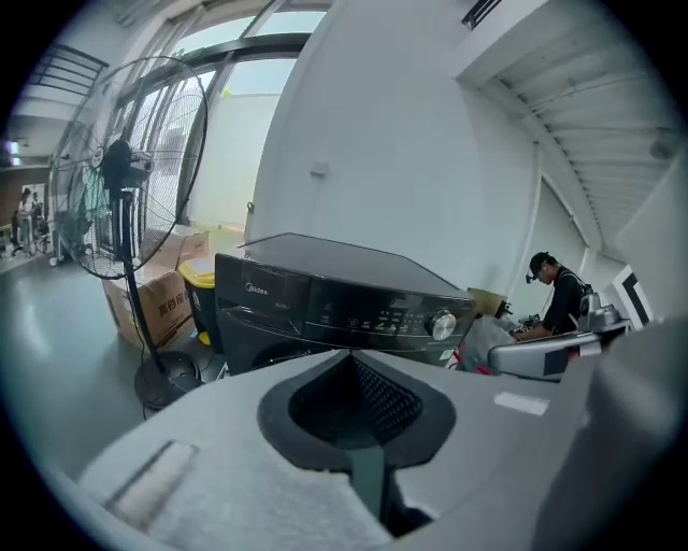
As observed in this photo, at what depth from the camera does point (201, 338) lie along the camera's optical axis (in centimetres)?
83.4

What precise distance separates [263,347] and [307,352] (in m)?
0.101

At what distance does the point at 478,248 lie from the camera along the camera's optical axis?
1047 millimetres

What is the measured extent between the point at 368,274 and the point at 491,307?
5.257ft

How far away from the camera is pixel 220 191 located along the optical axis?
3.410 ft

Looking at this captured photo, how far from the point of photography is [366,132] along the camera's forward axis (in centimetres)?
79.7

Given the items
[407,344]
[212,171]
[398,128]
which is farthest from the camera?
[212,171]

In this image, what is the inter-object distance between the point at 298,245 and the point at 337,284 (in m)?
0.255

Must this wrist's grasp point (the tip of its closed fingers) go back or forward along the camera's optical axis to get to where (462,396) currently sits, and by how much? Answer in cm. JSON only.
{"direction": "back", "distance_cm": 6.5}

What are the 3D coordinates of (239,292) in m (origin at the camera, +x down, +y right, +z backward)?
(0.038, -0.204, -0.276)

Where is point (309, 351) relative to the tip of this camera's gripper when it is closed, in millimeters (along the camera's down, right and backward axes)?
(111, -85, -203)

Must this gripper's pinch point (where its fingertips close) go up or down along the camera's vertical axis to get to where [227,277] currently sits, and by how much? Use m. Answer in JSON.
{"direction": "up", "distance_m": 0.045}

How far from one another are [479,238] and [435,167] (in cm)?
63.2

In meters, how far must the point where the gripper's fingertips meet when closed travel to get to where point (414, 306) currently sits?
0.222

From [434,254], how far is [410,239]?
8.76 inches

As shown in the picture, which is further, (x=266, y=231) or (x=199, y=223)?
(x=199, y=223)

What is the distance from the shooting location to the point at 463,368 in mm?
1132

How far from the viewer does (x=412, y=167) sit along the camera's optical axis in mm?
869

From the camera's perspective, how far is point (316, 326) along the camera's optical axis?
0.965ft

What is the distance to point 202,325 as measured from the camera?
83.0cm

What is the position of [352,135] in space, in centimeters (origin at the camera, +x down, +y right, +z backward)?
(-82.2, 3.6, -79.9)

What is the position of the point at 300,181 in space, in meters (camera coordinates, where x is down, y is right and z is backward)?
(-0.538, -0.268, -0.865)

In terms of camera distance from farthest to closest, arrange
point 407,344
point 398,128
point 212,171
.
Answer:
point 212,171 > point 398,128 > point 407,344

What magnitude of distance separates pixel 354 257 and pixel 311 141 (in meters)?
0.836

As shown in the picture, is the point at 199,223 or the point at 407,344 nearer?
the point at 407,344

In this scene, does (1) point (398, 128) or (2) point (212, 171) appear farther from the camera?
(2) point (212, 171)

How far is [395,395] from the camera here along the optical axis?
0.212ft
